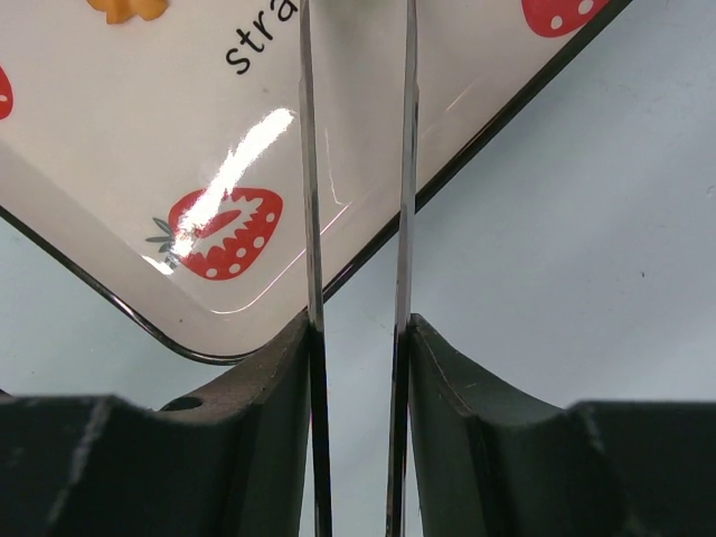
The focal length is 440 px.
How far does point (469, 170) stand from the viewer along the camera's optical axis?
0.695 feet

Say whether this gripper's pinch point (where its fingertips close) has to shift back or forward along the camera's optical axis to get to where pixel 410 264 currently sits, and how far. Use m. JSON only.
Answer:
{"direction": "forward", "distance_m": 0.076}

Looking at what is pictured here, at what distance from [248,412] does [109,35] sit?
200 millimetres

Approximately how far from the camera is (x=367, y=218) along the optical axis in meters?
0.212

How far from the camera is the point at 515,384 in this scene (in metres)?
0.248

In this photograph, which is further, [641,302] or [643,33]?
[641,302]

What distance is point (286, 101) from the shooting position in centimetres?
20.0

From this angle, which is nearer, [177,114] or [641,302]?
[177,114]

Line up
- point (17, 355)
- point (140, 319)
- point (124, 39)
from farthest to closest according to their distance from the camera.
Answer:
point (17, 355)
point (140, 319)
point (124, 39)

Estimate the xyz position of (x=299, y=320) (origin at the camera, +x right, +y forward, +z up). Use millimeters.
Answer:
(-19, 133, -15)

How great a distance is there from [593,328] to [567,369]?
0.028m

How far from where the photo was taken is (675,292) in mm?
232

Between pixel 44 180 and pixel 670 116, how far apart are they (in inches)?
11.87

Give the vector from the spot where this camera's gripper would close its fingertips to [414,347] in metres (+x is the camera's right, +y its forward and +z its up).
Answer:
(0.015, -0.030, -0.004)

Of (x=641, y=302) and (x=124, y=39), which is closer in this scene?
(x=124, y=39)

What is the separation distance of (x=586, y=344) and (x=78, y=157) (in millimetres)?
278

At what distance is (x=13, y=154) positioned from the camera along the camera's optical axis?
20.6 cm

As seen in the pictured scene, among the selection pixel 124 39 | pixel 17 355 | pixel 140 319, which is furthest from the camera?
pixel 17 355

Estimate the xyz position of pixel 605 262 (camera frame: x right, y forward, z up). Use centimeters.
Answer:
(12.7, 22.6, 0.5)

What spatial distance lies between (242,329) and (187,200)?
0.231 ft

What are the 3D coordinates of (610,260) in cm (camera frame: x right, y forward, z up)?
(12.9, 22.6, 0.6)

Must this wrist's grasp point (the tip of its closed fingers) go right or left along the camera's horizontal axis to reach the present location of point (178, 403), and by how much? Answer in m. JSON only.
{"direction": "left", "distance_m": 0.030}

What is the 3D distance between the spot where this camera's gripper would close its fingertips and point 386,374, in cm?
10.6

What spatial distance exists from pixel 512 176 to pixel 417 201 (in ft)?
0.165

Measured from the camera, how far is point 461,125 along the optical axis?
0.201m

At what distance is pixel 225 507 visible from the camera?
0.203 feet

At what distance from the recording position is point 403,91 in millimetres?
198
